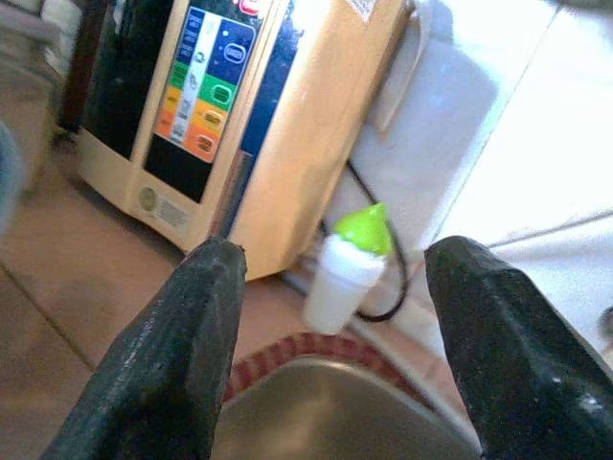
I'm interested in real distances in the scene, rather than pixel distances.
I want to know how far point (267,40) is from point (297,157). Answer in a sentence.

Taking depth into account, point (267,40) and point (297,157) are 7.9 centimetres apart.

is point (541,14) closer than 10 centimetres to the camera
(yes/no)

No

please estimate depth for point (267,40)
Answer in a sentence.

Point (267,40) lies at roughly 25.6 centimetres from the camera.

Please tell me the depth of point (127,14) as seen from the camera. Answer in a sentence.

From where the picture was taken, point (127,14) is about 31.4 centimetres away.

Would point (31,126) be more than 44 centimetres from the camera in this shot? (yes/no)

No

